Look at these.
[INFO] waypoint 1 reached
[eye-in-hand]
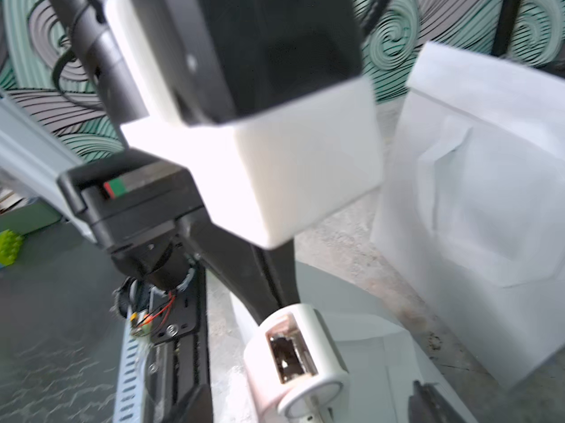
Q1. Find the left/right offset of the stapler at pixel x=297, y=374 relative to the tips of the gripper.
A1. Left 0.1 inches

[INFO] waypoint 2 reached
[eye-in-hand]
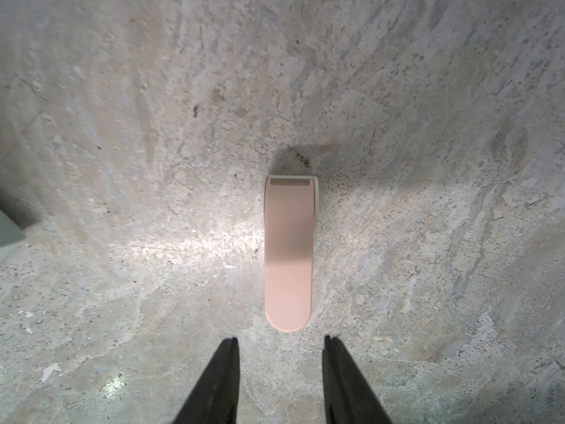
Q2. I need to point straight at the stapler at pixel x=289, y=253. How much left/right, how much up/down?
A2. Right 0.2 inches; up 0.5 inches

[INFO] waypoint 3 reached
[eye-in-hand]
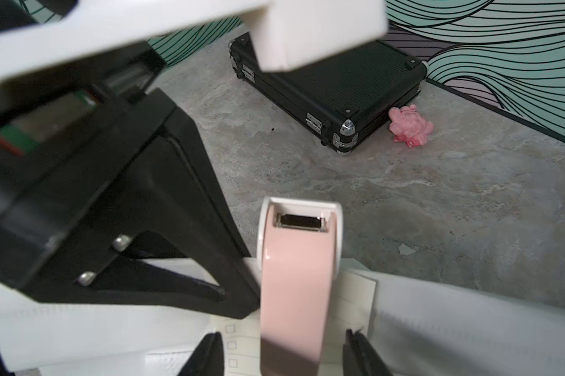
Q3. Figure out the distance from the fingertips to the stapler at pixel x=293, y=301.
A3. About 0.6 inches

